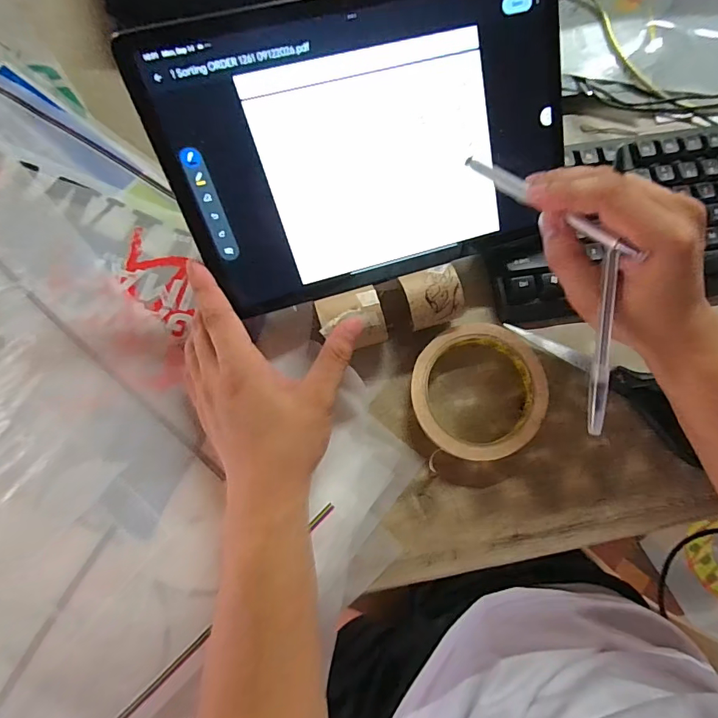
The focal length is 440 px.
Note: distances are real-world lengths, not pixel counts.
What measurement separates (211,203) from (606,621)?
49.4 centimetres

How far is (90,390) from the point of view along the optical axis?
0.337m

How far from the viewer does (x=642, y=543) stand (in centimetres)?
96.6

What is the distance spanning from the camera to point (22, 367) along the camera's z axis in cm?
34.4

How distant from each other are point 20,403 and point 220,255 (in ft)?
0.614

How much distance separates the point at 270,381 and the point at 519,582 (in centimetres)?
34.1

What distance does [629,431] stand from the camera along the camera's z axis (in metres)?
0.299

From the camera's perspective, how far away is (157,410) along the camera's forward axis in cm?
32.9

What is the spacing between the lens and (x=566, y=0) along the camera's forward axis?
363 mm

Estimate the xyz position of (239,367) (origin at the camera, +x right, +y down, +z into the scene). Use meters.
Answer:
(-0.068, 0.004, 0.269)

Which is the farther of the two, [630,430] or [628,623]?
[628,623]

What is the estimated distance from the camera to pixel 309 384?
27.7 centimetres

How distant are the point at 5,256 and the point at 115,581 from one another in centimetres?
24.9

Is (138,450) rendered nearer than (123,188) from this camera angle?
Yes

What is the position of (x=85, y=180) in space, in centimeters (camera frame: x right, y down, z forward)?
(-21.3, -14.3, 37.0)

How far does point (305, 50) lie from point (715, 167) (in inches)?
12.64

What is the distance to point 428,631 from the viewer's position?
1.463 ft

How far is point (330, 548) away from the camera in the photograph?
303mm

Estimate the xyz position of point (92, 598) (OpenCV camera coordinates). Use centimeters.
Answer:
(-16.6, 15.1, 31.1)

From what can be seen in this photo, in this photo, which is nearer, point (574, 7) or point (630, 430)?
point (630, 430)

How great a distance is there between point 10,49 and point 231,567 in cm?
47.7

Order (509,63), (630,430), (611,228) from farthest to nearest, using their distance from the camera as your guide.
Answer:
1. (630,430)
2. (509,63)
3. (611,228)

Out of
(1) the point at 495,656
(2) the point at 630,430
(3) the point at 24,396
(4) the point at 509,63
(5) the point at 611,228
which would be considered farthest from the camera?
(1) the point at 495,656
